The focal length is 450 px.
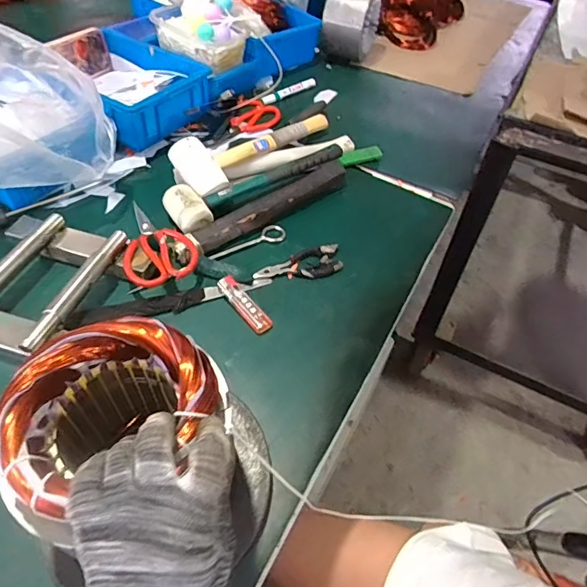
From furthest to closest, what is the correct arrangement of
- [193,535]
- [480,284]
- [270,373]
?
[480,284] → [270,373] → [193,535]

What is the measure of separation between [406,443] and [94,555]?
3.474 ft

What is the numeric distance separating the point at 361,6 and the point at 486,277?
3.292ft

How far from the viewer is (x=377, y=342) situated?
1.770 ft

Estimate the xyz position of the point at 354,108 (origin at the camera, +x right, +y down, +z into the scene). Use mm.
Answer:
(126, -383, 913)

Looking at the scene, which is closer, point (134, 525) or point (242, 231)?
point (134, 525)

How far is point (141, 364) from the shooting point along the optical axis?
353mm

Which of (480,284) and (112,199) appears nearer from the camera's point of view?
(112,199)

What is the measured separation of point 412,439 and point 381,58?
94.8 centimetres

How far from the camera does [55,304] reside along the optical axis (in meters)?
0.488

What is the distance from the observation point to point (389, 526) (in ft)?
1.909

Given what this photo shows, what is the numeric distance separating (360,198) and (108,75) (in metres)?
0.551

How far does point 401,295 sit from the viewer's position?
59.8 centimetres

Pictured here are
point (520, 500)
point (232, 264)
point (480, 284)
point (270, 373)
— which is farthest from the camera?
point (480, 284)

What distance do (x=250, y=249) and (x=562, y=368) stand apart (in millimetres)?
1128

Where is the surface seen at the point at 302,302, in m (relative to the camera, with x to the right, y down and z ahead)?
(0.011, 0.009, 0.560)

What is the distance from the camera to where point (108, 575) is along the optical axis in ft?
0.786

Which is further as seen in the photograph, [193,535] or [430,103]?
[430,103]

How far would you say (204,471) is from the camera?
24.6cm

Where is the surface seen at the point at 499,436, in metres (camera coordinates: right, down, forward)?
(0.558, 0.382, 1.240)

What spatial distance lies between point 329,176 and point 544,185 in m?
1.528

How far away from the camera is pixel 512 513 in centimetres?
111.7

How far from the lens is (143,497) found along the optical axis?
0.241 metres
